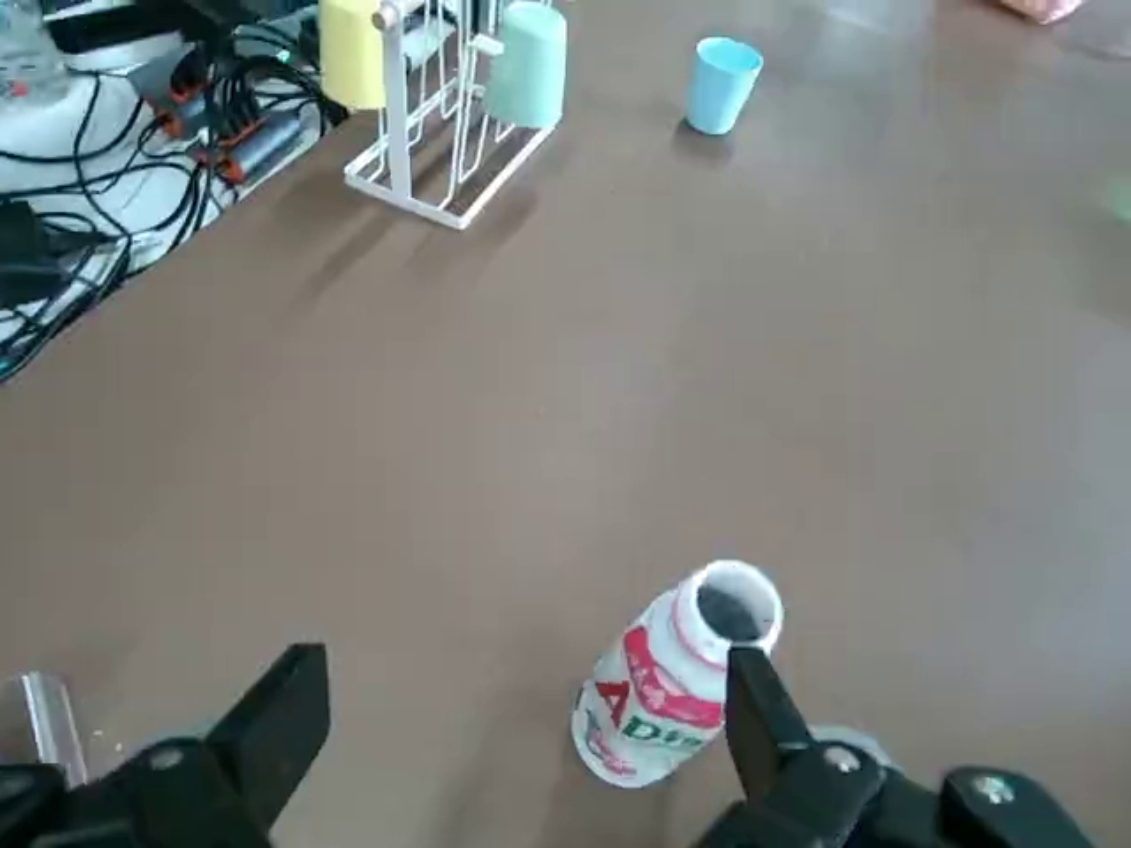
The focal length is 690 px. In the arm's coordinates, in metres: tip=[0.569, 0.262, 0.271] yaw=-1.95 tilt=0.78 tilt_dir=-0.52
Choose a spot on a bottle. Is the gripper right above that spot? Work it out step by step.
Bottle: pixel (649, 705)
Where the gripper would land: (495, 819)
Gap right in the image ≈ 0.058 m
Gap up in the image ≈ 0.027 m
Image right, in the arm's axes = (cos(yaw), sin(yaw)) = (cos(-1.95), sin(-1.95)) = (-0.370, -0.929)
Image up, in the arm's axes = (-sin(yaw), cos(yaw)) = (0.929, -0.370)
Move = gap right × image right + gap up × image up = 0.058 × (-0.370, -0.929) + 0.027 × (0.929, -0.370) = (0.004, -0.064) m
Target = tip + move = (0.569, 0.262) + (0.004, -0.064) = (0.573, 0.198) m
Length of the move = √(0.004² + (-0.064)²) = 0.064 m
Lined up (within 0.02 m)? 0.064 ≥ 0.02, so no
